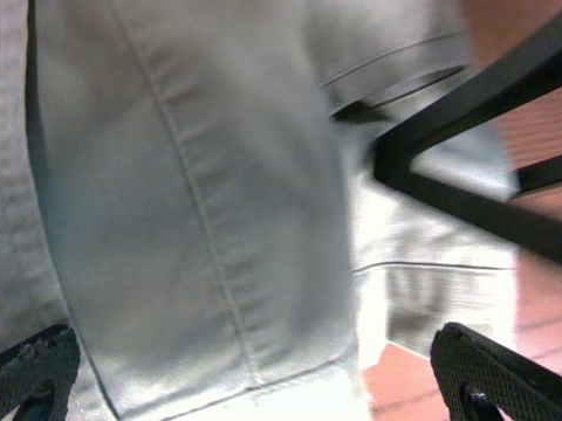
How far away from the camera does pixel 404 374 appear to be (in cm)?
20.5

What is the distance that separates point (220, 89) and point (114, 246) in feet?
0.20

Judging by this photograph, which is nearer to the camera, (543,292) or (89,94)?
(89,94)

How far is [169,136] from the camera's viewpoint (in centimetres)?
11.8

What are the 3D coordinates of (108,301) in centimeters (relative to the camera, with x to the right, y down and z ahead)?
(-5.4, 2.9, 11.6)

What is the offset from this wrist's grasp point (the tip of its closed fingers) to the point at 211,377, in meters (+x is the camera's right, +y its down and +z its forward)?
(-0.017, 0.023, 0.033)

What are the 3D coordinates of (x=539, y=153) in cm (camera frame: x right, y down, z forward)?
(17.3, -3.8, 26.5)

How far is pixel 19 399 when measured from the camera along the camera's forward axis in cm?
7.0

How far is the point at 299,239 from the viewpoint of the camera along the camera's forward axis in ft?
0.43

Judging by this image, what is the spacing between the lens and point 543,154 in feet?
0.88

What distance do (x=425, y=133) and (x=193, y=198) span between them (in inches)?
2.78

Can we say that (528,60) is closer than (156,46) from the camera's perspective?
Yes

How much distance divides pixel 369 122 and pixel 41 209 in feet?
0.37

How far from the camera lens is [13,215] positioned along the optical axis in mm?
109

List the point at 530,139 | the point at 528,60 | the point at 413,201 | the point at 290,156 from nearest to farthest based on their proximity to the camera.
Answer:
the point at 528,60, the point at 413,201, the point at 290,156, the point at 530,139

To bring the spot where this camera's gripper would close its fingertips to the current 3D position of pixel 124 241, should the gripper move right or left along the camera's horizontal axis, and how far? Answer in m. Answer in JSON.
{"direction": "left", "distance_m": 0.042}

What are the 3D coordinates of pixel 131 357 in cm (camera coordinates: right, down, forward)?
(-4.8, 4.7, 11.9)

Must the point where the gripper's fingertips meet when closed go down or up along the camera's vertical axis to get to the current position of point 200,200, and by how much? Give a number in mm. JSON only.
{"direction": "up", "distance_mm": 37}

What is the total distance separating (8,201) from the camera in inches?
4.26

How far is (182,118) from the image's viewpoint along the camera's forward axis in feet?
0.39

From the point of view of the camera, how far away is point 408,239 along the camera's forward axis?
14.2cm

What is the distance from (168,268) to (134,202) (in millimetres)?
24

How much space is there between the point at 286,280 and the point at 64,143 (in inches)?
3.27

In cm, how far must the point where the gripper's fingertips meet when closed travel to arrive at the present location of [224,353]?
3.9

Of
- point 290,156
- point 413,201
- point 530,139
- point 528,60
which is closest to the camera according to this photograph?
point 528,60

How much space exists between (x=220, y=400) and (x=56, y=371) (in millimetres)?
64
